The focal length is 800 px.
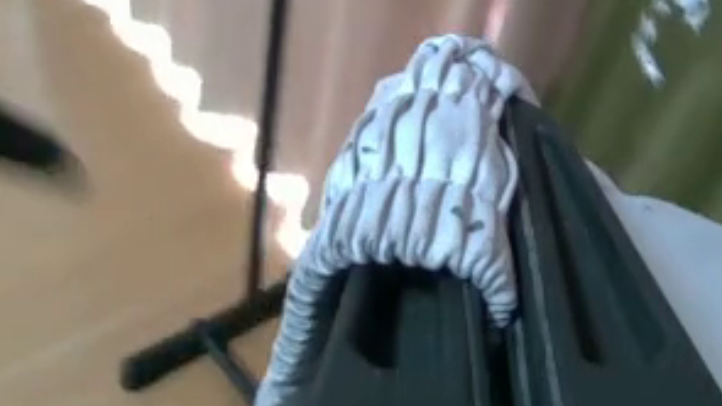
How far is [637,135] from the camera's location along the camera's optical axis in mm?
691

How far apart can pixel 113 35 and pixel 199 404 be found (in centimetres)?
71.6

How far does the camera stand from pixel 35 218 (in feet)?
4.043

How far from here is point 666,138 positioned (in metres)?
0.657

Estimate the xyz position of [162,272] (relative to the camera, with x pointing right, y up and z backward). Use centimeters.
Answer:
(-28.4, -10.0, -117.7)

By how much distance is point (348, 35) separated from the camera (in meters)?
0.925

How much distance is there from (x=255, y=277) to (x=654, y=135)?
66.9 centimetres

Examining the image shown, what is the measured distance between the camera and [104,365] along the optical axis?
3.511 feet

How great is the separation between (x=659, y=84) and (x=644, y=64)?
0.069 feet

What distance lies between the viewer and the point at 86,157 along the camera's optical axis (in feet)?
4.344

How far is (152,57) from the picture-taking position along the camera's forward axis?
1.402 m

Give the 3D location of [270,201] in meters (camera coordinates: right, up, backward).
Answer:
(-0.141, 0.003, -1.279)

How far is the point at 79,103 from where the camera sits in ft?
4.620

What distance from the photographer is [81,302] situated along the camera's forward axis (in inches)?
44.63

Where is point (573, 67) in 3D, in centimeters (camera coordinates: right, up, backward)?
(20.1, 12.8, -72.7)
